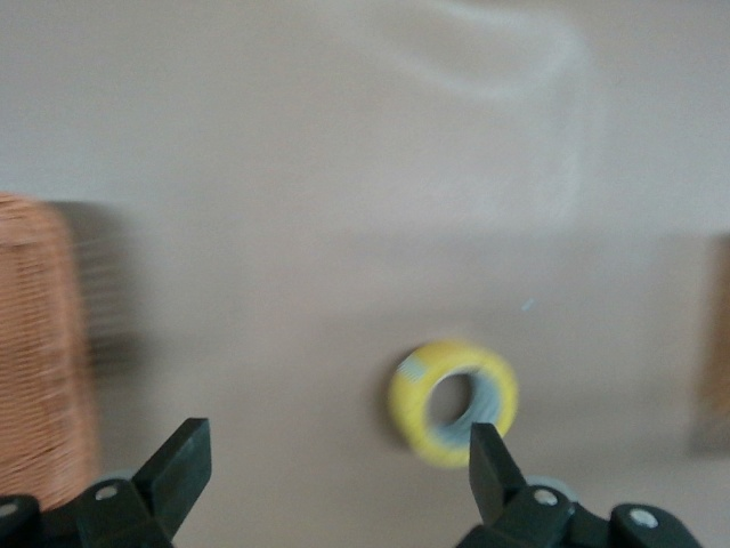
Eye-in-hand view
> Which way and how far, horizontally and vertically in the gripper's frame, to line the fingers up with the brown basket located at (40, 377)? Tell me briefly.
You'd move 25.5 cm to the left and 3.4 cm down.
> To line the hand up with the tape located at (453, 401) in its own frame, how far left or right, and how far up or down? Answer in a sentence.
The gripper should go 9.9 cm to the right and 9.2 cm down.
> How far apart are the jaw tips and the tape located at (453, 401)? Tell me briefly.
I'd put it at 32.2 cm.
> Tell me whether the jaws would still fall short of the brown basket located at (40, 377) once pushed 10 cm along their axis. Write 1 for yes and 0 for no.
1
